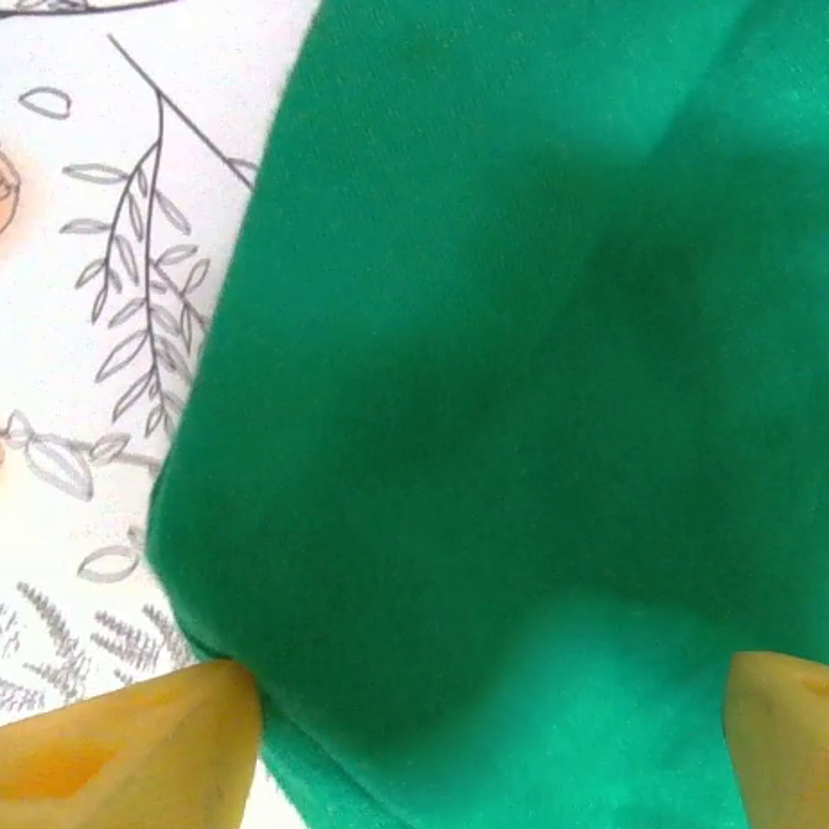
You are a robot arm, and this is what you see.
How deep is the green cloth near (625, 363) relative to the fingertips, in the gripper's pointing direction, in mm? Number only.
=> 31
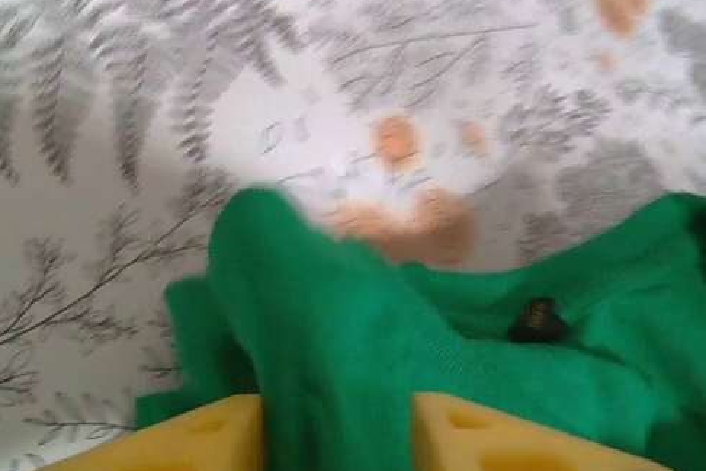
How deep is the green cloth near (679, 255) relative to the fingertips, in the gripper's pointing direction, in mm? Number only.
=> 98
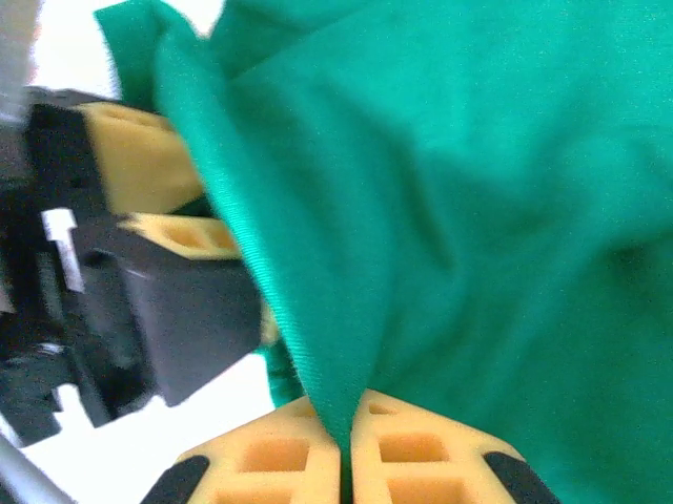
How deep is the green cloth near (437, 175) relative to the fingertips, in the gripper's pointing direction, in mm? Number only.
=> 103
